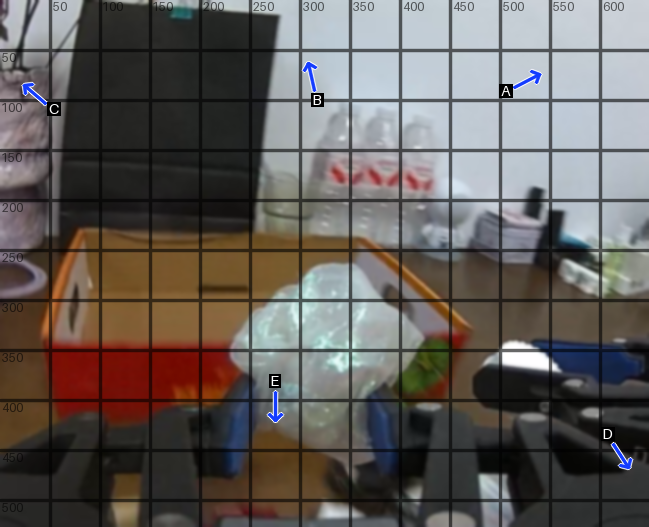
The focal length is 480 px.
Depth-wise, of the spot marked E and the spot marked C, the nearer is the spot marked E.
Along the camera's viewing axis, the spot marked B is 67.3 centimetres out.
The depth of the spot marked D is 6.8 centimetres.
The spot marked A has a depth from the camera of 79.8 centimetres.
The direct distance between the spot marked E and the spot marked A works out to 88.8 centimetres.
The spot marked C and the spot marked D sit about 61.6 centimetres from each other.
